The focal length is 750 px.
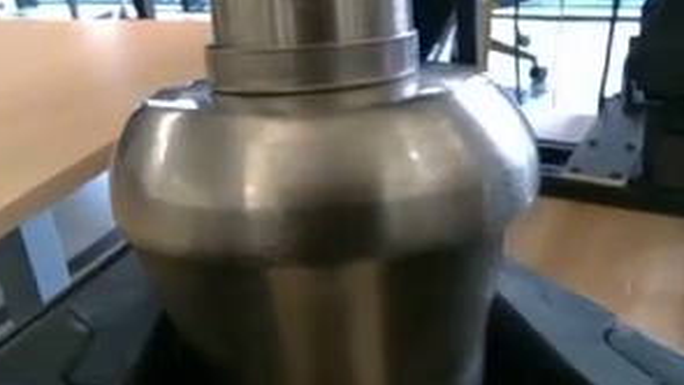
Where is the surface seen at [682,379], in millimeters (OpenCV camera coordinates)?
(27, 15, 68)

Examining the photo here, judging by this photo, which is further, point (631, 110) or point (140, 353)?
point (631, 110)

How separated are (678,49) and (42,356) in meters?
0.584

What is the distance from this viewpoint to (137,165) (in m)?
0.070

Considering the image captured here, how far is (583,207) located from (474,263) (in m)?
0.624

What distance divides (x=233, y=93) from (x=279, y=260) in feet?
0.055

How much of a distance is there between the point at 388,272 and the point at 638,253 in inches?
22.86

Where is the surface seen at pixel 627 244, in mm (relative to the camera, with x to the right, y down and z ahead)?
(214, 38, 618)

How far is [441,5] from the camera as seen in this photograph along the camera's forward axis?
7.882ft

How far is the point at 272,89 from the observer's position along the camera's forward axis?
6.8 cm

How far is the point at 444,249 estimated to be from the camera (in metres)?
0.067

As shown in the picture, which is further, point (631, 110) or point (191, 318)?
point (631, 110)

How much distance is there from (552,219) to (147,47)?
0.583 m

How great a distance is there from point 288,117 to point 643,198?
0.632 metres

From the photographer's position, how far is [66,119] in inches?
29.70

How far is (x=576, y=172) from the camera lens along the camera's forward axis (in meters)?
0.685

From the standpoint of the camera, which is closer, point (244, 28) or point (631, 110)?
point (244, 28)

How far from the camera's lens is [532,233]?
2.109 ft

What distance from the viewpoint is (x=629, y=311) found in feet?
1.795

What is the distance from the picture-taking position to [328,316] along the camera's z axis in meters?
0.067

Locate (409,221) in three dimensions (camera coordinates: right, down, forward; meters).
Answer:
(0.005, 0.002, 0.065)
